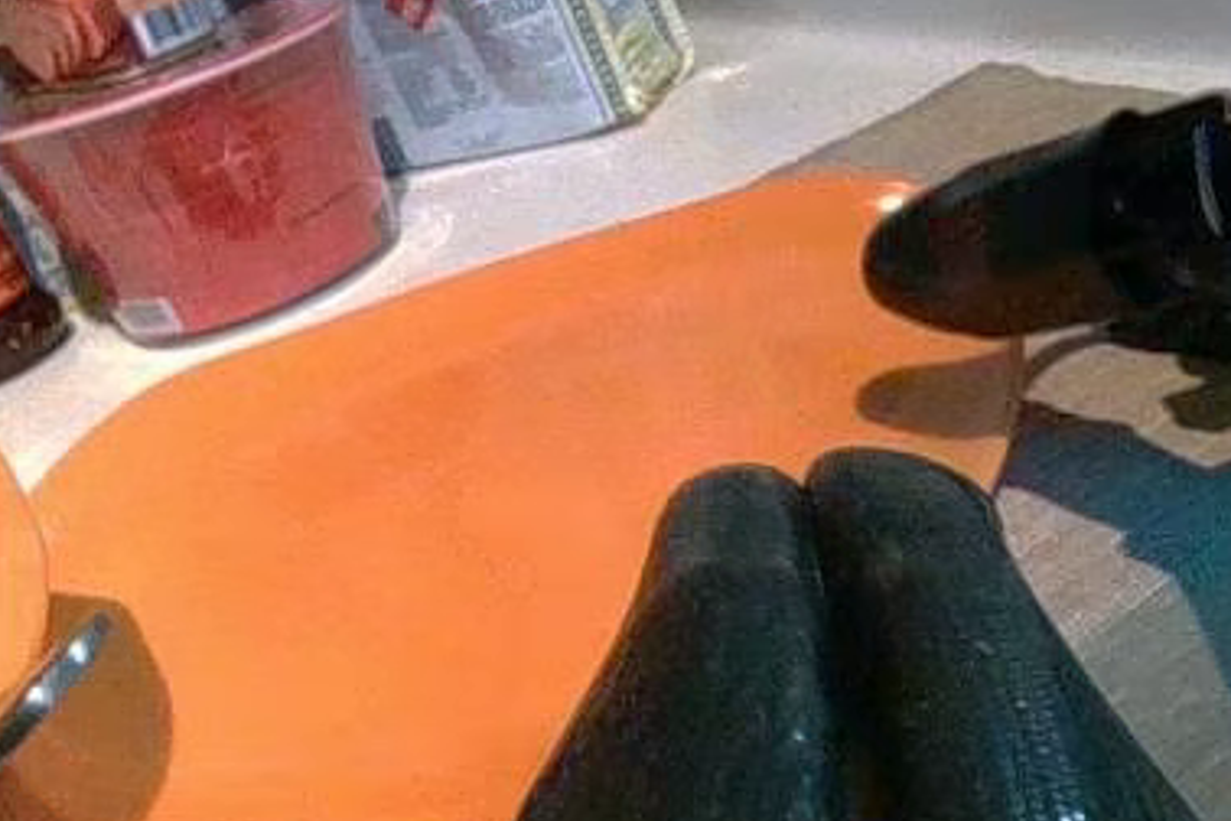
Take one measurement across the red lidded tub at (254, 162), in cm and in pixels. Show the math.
Real size ≈ 10.3 cm
Opposite edges: (57, 230), (372, 123)
Size in pixels = sqrt((372 - 57)^2 + (230 - 123)^2) = 333 px
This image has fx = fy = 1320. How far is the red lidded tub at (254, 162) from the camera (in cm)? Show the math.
Distance = focal length * real size / size in pixels = 1320 * 10.3 / 333 = 40.8 cm
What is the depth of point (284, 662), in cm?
25.0
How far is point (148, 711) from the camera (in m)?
0.238
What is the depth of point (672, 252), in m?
0.355
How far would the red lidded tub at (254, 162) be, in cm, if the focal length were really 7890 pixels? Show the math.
Distance = focal length * real size / size in pixels = 7890 * 10.3 / 333 = 244.0 cm
